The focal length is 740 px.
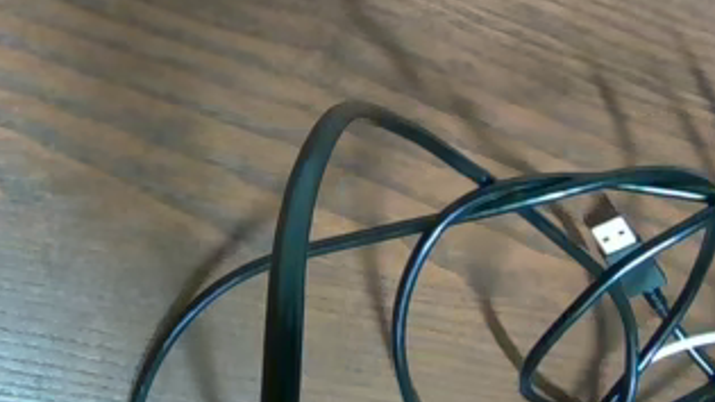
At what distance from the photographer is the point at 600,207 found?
11.57 inches

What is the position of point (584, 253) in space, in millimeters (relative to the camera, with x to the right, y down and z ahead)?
(85, 20, 290)

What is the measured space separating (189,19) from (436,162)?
0.099m

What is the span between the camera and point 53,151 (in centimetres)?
22.2

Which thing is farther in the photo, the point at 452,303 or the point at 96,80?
the point at 452,303

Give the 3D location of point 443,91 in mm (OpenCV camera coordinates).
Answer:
(30, -39, 271)

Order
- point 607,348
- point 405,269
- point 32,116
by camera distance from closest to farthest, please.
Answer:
point 32,116, point 405,269, point 607,348

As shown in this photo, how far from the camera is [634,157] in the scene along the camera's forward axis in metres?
0.300

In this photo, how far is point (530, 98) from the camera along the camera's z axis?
0.284 meters

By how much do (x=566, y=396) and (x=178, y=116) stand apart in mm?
178

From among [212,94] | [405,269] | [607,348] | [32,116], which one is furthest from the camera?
[607,348]

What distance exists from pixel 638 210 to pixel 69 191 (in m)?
0.213

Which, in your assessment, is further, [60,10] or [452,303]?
[452,303]

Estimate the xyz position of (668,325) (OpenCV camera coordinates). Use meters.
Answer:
(0.120, 0.049, 0.300)

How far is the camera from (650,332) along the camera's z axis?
11.87 inches

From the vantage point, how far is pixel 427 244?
0.865 feet

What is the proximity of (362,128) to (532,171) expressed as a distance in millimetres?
69

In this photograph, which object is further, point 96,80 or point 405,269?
point 405,269

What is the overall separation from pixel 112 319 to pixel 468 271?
12.7 centimetres

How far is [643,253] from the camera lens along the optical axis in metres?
0.289

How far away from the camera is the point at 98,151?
227 mm

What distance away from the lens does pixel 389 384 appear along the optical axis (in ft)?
0.858

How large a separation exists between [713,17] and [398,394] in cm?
19.9
